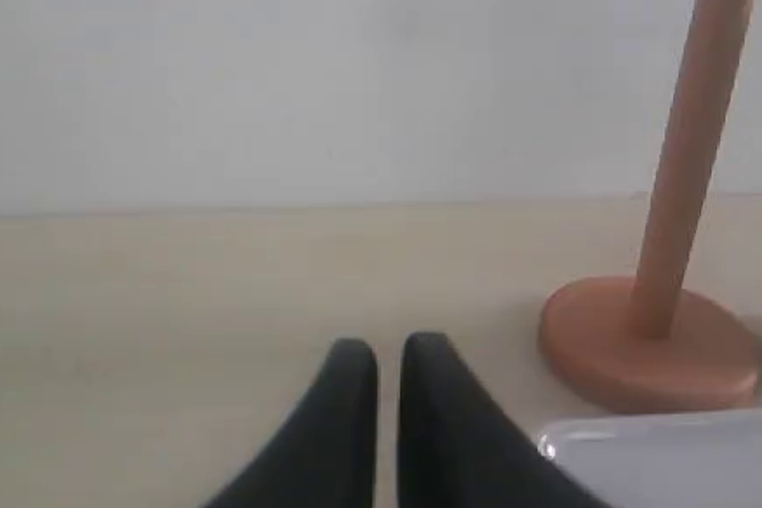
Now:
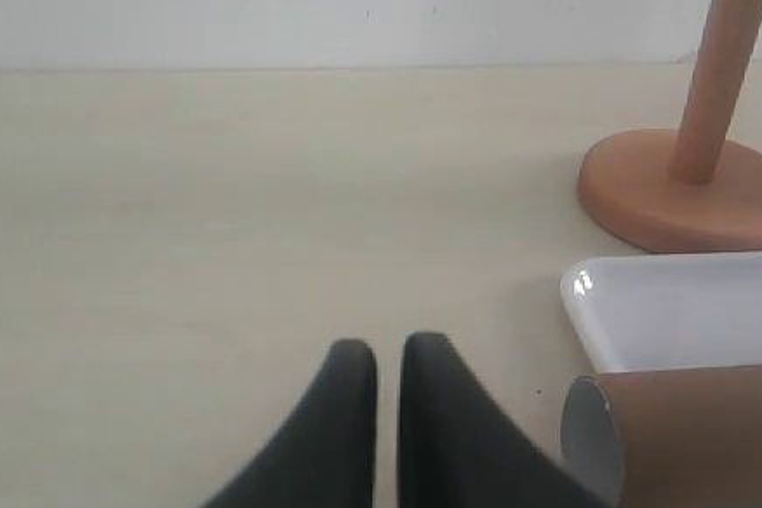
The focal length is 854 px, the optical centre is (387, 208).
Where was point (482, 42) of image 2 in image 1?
[443, 182]
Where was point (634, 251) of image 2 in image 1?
[599, 411]
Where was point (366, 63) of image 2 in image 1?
[330, 202]
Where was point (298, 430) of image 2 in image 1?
on the gripper
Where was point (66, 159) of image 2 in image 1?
[26, 314]
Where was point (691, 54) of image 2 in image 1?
[644, 192]
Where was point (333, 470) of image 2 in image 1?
on the gripper
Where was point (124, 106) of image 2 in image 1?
[87, 253]
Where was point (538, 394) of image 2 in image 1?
out of view
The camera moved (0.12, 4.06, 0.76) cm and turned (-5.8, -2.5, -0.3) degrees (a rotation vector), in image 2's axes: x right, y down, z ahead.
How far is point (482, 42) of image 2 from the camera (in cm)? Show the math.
Same point in image 1: (443, 182)
Lens distortion: small
With the camera's turn undone = (443, 182) rotated by (5.8, 2.5, 0.3) degrees = (482, 95)
Shift in y = 95 - 42 = 53 px
Pixels from centre = 95 - 208 = -113 px
Depth = (focal length * move down - pixels from centre * move ahead) / shift = (854 * 4.06 - (-113) * 0.76) / 53 = (3467.24 - (-85.88)) / 53 = 3553.12 / 53 = 67.0 cm
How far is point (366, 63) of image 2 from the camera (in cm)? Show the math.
Same point in image 1: (330, 202)
Lens distortion: small
With the camera's turn undone = (330, 202) rotated by (5.8, 2.5, 0.3) degrees = (367, 115)
Shift in y = 115 - 63 = 52 px
Pixels from centre = 115 - 208 = -93 px
Depth = (focal length * move down - pixels from centre * move ahead) / shift = (854 * 4.06 - (-93) * 0.76) / 52 = (3467.24 - (-70.68)) / 52 = 3537.92 / 52 = 68.0 cm
